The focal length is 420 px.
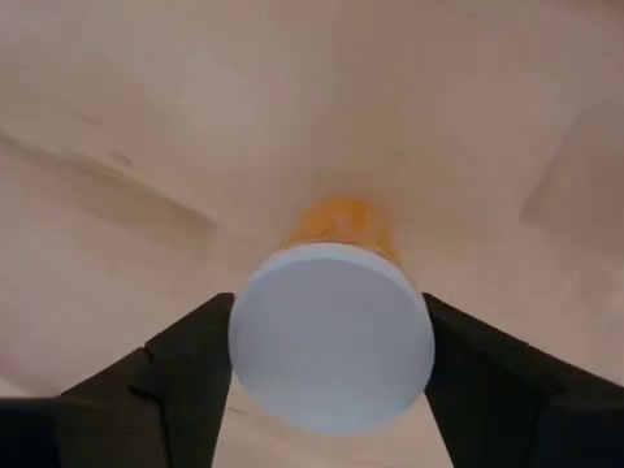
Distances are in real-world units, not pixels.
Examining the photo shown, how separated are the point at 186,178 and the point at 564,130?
14.0 centimetres

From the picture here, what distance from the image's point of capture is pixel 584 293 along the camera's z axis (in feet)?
0.52

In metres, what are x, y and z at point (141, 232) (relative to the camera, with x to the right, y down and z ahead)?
(-0.077, -0.001, 0.184)

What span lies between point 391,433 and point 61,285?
0.17 m

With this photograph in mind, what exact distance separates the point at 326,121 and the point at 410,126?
0.098ft

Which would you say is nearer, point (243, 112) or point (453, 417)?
point (453, 417)

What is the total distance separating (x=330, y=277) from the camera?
8.7cm

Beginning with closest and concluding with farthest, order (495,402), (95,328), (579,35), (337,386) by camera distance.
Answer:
(495,402) < (337,386) < (579,35) < (95,328)

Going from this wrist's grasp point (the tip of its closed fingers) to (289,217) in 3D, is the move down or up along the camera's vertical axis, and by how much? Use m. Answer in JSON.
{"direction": "up", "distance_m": 0.026}

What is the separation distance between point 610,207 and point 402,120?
77mm

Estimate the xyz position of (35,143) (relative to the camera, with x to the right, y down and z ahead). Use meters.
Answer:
(-0.125, -0.041, 0.181)

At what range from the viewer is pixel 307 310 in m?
0.09

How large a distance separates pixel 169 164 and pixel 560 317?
16.5cm

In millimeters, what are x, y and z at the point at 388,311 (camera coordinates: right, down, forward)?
(15, 16, 87)

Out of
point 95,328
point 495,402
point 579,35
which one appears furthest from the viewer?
point 95,328

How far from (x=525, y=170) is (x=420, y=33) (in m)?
0.06

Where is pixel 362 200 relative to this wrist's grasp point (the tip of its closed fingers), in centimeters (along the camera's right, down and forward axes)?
(1.5, -3.2, 5.3)

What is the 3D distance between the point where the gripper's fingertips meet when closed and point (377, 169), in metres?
0.07

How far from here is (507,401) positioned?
6.8 centimetres

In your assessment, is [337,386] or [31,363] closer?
[337,386]

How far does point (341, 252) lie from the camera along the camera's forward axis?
0.09 metres

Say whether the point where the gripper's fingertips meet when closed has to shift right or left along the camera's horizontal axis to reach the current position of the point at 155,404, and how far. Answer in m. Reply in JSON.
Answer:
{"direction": "left", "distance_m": 0.025}

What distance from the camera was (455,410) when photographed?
8.4 cm

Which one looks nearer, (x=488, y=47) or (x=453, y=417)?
(x=453, y=417)

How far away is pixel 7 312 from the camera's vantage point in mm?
213

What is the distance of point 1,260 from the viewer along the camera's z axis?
20.3 centimetres

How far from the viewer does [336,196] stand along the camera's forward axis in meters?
0.16
